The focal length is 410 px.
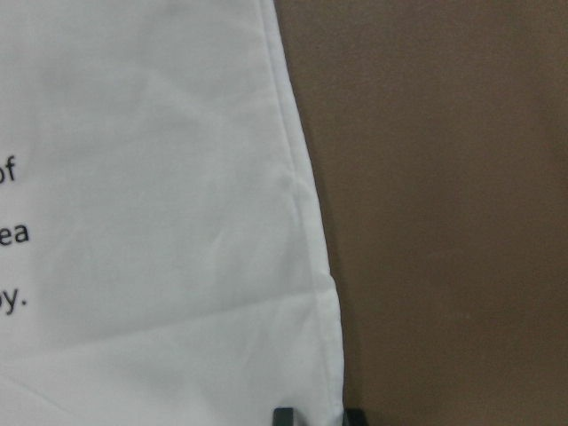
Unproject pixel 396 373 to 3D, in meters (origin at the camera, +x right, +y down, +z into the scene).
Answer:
(0.041, 0.059, 0.150)

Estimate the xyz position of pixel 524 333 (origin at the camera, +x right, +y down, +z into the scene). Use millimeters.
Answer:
(87, 44, 149)

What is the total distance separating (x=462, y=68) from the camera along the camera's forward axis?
148 millimetres

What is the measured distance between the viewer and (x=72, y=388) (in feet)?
0.492

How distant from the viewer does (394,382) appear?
150 millimetres

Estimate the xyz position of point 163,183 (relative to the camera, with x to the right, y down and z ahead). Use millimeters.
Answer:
(-44, -10, 149)

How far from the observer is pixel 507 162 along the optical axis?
14.8cm

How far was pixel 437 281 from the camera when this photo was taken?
0.490 ft

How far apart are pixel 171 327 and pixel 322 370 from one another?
5.7 centimetres

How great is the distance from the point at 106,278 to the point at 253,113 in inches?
3.17

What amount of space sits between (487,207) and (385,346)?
63mm

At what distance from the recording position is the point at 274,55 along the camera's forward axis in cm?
14.8

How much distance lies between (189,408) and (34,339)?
6.2 cm

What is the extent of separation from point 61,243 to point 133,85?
0.207 feet

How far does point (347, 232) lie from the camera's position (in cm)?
14.9

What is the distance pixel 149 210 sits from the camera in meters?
0.149

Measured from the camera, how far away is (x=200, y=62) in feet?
0.486

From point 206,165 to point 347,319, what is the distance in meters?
0.076
